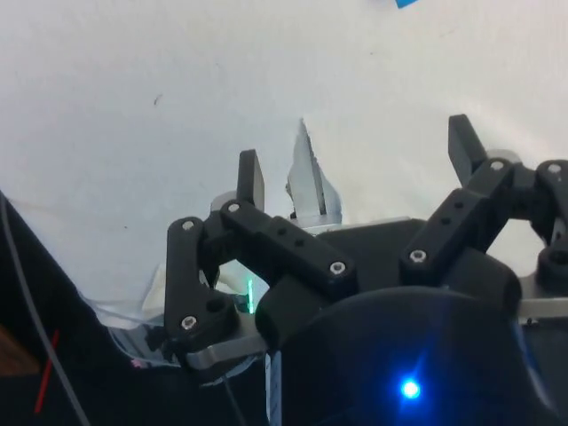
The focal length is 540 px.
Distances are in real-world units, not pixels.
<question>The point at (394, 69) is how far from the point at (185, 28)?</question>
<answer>8.3 in</answer>
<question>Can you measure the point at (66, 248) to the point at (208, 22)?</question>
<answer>15.6 in</answer>
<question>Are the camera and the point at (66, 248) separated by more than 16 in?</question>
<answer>Yes</answer>
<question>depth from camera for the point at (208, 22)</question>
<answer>20.1 in</answer>
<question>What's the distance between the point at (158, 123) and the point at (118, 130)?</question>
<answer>1.8 in</answer>
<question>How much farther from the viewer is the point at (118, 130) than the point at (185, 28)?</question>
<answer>3.4 in</answer>
